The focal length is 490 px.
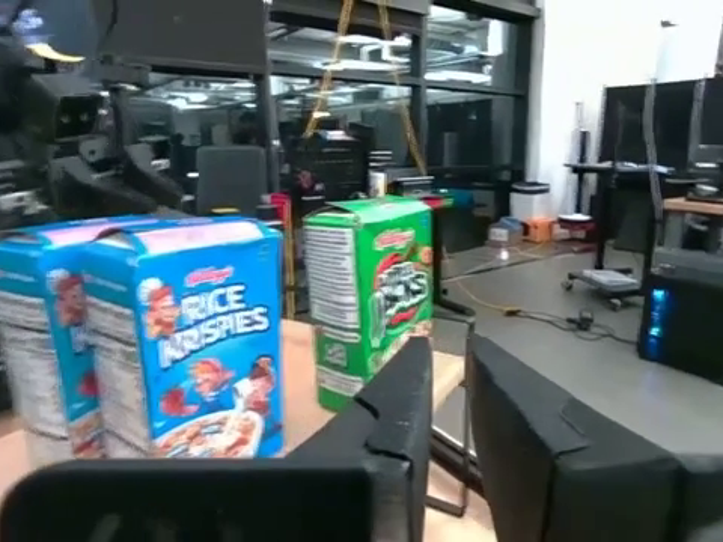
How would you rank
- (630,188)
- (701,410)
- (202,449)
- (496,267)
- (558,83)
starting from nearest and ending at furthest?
(202,449), (701,410), (630,188), (496,267), (558,83)

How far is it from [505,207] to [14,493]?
5.92 m

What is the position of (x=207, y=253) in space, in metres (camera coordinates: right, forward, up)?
(-0.065, 0.215, 0.007)

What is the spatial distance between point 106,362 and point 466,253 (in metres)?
4.97

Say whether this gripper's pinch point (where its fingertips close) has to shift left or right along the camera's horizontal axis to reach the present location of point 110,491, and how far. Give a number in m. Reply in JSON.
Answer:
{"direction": "left", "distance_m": 0.039}

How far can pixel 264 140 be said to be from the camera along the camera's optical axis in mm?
3672

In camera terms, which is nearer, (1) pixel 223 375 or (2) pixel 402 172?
(1) pixel 223 375

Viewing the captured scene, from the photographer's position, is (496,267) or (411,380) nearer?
(411,380)

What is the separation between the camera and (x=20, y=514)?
0.125 ft

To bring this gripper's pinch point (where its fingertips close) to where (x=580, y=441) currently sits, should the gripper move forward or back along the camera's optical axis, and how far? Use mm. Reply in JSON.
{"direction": "back", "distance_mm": 49}

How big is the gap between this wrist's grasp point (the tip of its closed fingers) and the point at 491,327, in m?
3.10

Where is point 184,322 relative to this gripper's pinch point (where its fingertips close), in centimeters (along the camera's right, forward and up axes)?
(-9.4, 10.4, -0.3)

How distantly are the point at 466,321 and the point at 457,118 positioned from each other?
9.049 ft

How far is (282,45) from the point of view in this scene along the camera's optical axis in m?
4.06

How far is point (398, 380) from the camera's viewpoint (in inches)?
3.16

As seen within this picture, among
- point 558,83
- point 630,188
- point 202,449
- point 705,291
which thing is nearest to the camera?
point 202,449

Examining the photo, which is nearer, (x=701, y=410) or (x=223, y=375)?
(x=223, y=375)

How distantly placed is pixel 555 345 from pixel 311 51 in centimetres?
312.1

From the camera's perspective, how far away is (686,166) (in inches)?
116.70

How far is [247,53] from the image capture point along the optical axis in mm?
3575

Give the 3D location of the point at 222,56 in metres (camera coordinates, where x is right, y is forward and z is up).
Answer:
(-0.958, 3.492, 1.493)

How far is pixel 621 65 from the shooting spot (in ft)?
14.61

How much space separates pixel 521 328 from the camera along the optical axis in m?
3.06

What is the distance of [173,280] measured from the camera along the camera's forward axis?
0.20 metres

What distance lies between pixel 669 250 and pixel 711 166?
22.58 inches

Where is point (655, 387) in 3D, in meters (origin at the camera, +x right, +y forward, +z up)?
(1.418, 2.224, -0.563)

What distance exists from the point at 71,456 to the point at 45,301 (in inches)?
2.90
